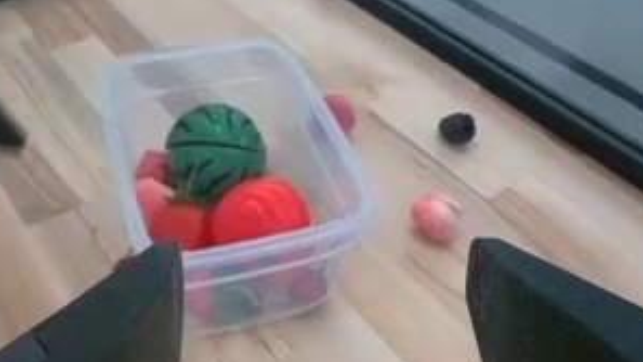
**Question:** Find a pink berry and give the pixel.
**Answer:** column 434, row 215

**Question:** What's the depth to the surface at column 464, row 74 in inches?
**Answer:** about 23.1in

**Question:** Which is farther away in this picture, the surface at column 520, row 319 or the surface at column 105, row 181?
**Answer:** the surface at column 105, row 181

